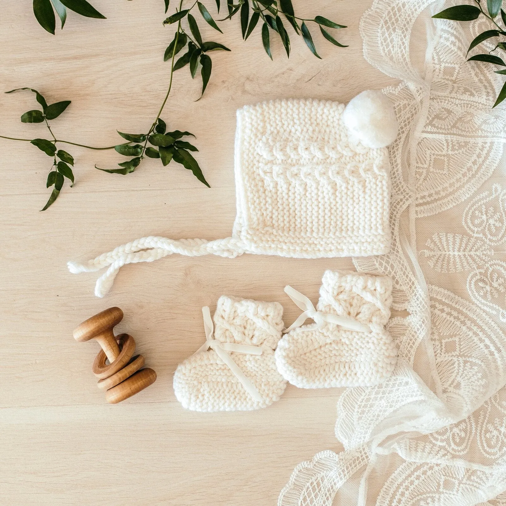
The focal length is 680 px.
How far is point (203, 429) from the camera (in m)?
0.596
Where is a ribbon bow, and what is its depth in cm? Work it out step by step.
Position in the image: (226, 357)
Opposite edges: (202, 307), (263, 399)
Size in the image = sqrt((263 - 202)**2 + (399 - 307)**2) = 110 px
Physical size ~ 9.5 cm
Distance from the camera = focal length * physical size / size in the image = 680 * 9.5 / 110 = 58.7 cm
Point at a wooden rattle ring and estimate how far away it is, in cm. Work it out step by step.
Position in the image: (131, 386)
Opposite edges: (106, 400), (155, 372)
Size in the image = sqrt((155 - 106)**2 + (400 - 372)**2) = 56 px
Physical size ~ 4.6 cm
Distance from the camera = focal length * physical size / size in the image = 680 * 4.6 / 56 = 55.9 cm
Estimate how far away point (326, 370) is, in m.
0.583
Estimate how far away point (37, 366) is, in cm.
59.1
